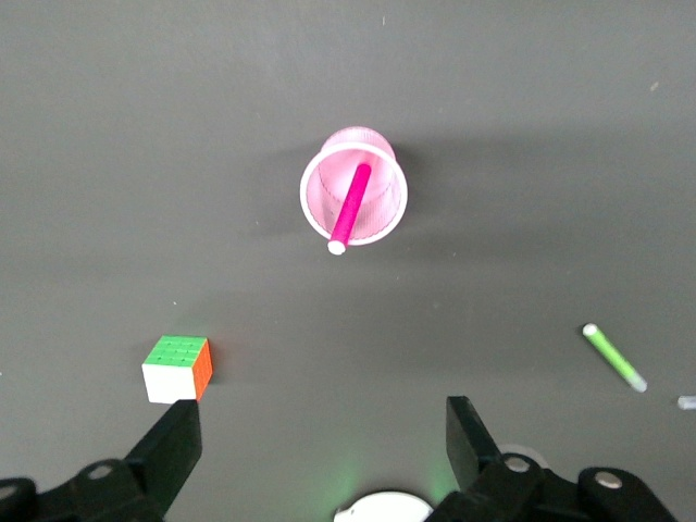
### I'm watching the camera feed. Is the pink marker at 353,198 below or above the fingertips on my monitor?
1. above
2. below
1.

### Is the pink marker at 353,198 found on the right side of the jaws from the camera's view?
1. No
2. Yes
2.

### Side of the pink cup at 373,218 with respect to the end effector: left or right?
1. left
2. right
2.

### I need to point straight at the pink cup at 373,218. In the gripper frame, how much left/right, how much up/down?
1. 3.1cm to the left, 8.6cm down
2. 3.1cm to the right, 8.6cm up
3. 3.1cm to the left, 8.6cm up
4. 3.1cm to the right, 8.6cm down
2.

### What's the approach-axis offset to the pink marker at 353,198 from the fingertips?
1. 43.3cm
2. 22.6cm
2.

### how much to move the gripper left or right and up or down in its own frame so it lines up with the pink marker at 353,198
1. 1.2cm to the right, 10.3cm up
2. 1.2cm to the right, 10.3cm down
1.

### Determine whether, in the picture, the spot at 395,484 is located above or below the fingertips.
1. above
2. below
2.

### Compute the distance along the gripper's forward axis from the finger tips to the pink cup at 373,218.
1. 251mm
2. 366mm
1.

